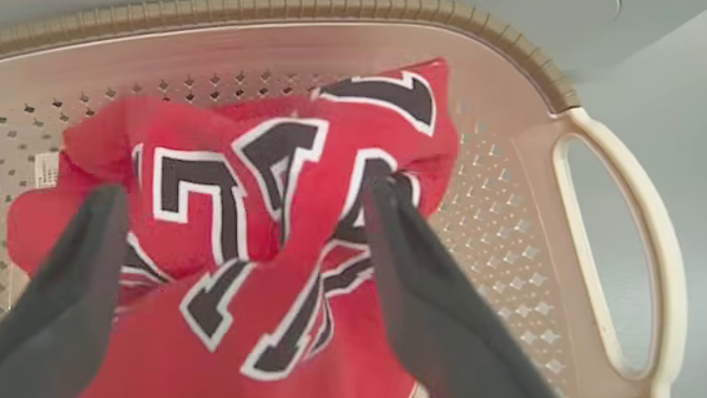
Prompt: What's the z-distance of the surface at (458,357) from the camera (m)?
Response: Approximately 0.078 meters.

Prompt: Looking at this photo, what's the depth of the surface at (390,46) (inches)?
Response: About 10.5 inches from the camera.

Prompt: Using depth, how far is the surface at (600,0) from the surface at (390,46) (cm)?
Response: Around 12.3 centimeters.

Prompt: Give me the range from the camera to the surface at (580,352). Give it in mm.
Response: That's 265 millimeters.

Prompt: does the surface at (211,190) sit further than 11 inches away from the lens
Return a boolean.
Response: False

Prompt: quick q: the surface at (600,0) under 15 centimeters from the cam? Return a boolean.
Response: False

